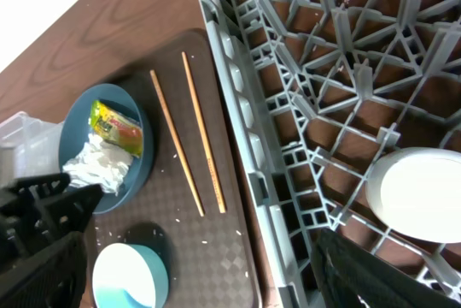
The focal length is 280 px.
* **the wooden chopstick at (183, 55) L/R of the jaws:** left
* **the bowl at (131, 286) L/R of the jaws:** left
* **TCP vertical move in camera frame for the bowl at (131, 286):** down
* **wrist cam up-down from the tool axis to the wooden chopstick at (183, 55) (cm):** up 3.2
* **end effector to the wooden chopstick at (183, 55) axial (cm):** 36.1
* **distance camera to the bowl at (131, 286) (cm):** 42.5
